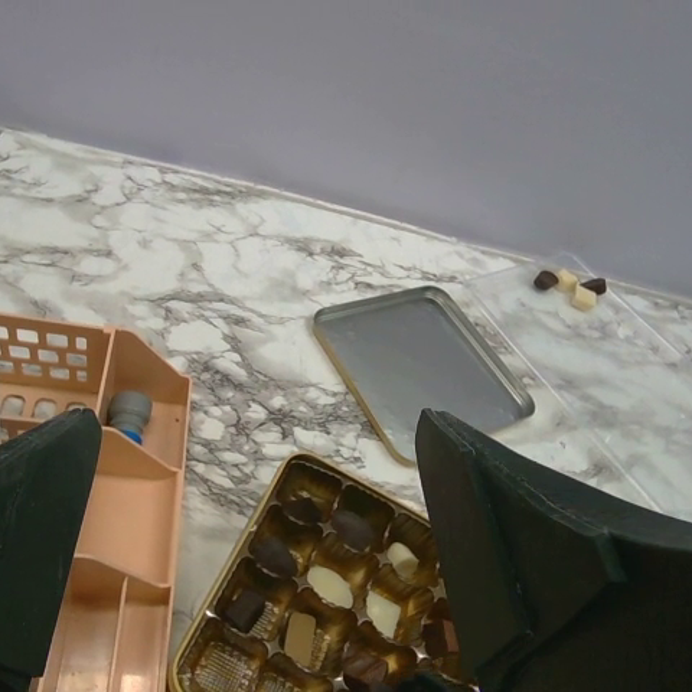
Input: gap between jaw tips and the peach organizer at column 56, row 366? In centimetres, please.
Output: 33.1 cm
